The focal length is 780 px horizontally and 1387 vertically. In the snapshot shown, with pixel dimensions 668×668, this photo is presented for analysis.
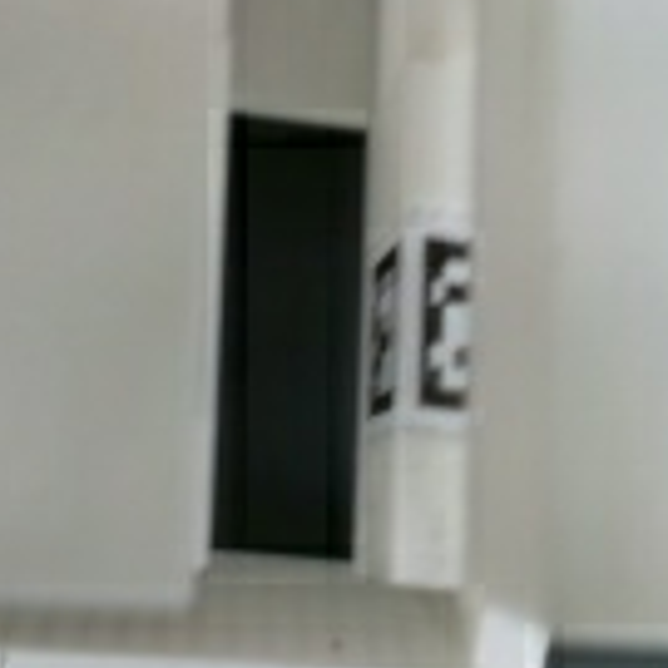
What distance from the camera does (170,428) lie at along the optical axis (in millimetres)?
96

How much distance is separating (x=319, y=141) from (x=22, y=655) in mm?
109

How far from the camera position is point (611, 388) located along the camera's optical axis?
0.109m

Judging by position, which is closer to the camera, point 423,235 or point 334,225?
point 423,235

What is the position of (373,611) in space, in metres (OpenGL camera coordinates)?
(0.011, -0.045, -0.226)

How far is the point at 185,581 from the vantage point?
3.74 inches

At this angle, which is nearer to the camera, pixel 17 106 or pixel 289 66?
pixel 17 106

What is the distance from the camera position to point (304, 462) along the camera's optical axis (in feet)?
0.753

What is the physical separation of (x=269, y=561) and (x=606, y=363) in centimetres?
14.0

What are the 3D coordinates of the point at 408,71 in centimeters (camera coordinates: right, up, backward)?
(1.7, 3.3, -17.7)

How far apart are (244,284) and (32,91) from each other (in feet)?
0.388

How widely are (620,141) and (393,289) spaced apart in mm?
71

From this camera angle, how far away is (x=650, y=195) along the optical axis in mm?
109

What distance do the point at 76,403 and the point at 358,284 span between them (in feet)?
0.426

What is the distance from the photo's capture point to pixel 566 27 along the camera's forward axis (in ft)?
0.369

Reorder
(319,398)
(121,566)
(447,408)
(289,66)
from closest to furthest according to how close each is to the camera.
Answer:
(121,566)
(447,408)
(289,66)
(319,398)

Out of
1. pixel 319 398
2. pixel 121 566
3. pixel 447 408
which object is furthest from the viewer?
pixel 319 398

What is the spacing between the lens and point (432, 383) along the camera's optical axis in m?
0.171

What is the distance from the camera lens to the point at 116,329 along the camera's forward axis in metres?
0.097

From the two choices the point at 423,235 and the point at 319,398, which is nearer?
the point at 423,235

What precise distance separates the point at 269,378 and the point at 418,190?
0.066 metres

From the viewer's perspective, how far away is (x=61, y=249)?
0.097 metres

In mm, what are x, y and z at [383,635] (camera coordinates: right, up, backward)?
(14, -48, -222)
